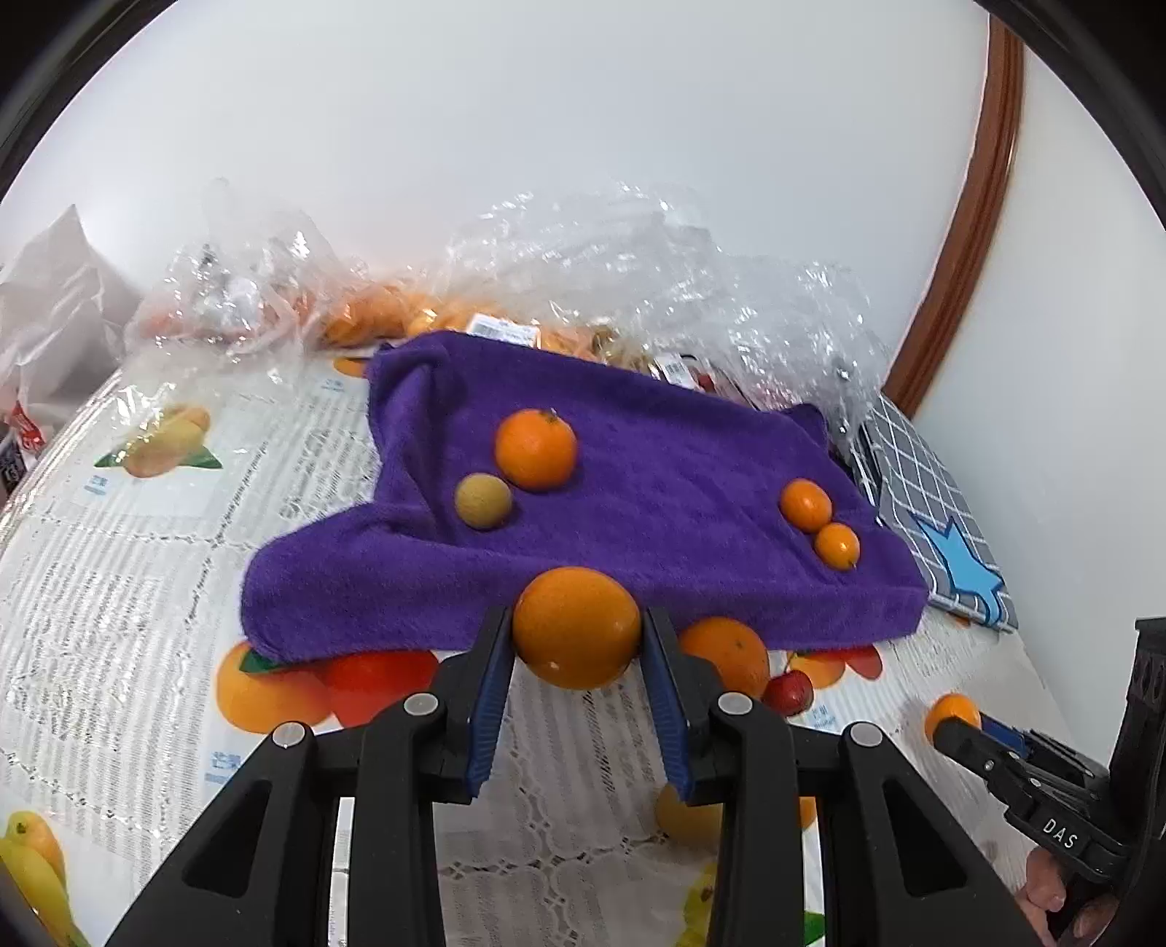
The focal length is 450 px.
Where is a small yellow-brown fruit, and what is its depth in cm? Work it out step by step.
Pixel: (482, 500)
Opposite edges: (454, 494), (512, 509)
Apparent size = sqrt((512 - 454)^2 + (509 - 494)^2) = 60 px
Actual size: about 2.7 cm
Distance = focal length * actual size / apparent size = 450 * 2.7 / 60 = 20.2 cm
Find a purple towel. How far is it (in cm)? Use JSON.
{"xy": [642, 466], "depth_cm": 29.2}
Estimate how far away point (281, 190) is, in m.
0.28
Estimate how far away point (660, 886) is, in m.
0.10
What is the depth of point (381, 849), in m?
0.04
